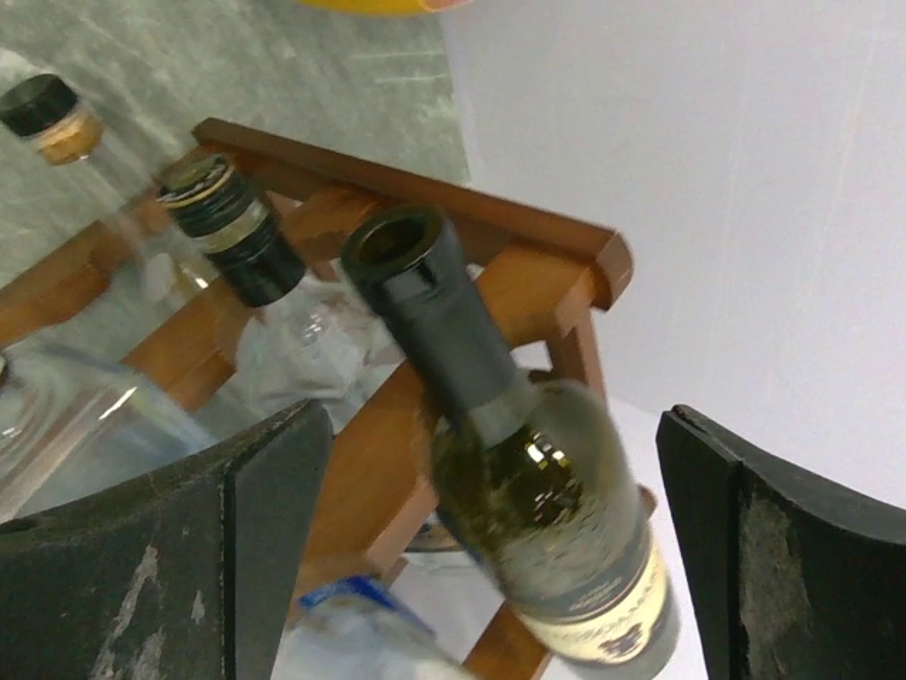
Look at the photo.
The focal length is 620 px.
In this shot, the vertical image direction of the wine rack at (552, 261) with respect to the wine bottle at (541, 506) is up.
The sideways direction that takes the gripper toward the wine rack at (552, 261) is right.
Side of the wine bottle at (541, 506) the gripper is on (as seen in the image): left
